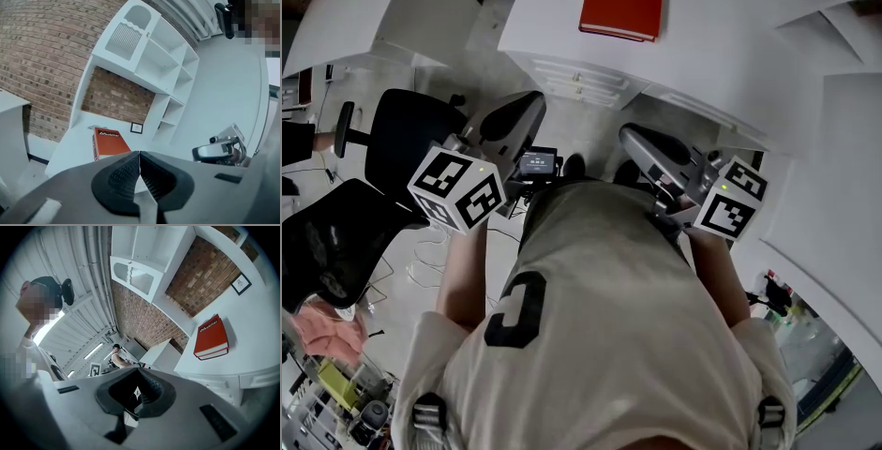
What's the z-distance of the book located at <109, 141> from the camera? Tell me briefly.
Close to 42.6 cm.
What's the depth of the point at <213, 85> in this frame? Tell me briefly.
It's roughly 92.5 cm from the lens.
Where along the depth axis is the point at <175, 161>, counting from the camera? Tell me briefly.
It's about 7.8 cm away.
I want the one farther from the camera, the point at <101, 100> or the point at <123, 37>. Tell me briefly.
The point at <101, 100> is farther.
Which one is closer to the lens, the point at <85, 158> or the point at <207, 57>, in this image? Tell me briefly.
The point at <85, 158> is closest.
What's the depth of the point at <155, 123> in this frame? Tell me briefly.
Its depth is about 84.6 cm.
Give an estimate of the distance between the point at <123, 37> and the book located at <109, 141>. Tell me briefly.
Best guess: 67.2 cm.
